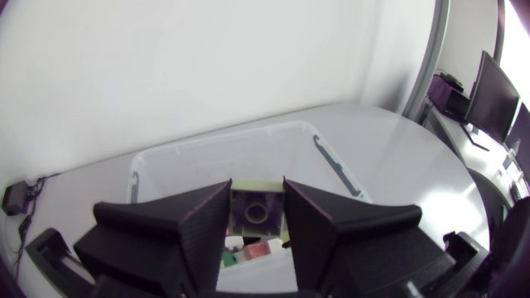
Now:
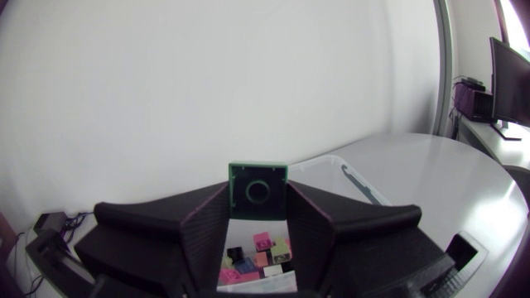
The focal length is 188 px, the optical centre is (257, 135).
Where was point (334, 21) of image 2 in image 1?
out of view
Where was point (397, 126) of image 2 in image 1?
[366, 98]
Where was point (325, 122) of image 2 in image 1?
[294, 82]
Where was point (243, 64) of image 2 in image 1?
[217, 8]
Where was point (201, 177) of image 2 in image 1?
[158, 129]
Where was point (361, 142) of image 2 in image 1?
[328, 108]
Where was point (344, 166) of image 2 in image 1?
[316, 137]
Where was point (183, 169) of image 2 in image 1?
[139, 120]
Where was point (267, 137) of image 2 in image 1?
[231, 90]
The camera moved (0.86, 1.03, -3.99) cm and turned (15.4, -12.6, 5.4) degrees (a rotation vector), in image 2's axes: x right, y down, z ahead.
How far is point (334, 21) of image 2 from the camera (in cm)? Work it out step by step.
Match in image 1: out of view, so can't triangulate
Estimated depth ≈ 50.0 cm
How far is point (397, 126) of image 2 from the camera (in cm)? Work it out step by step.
Match in image 1: (366, 98)
Lens distortion: too large to triangulate
Estimated depth ≈ 77.5 cm
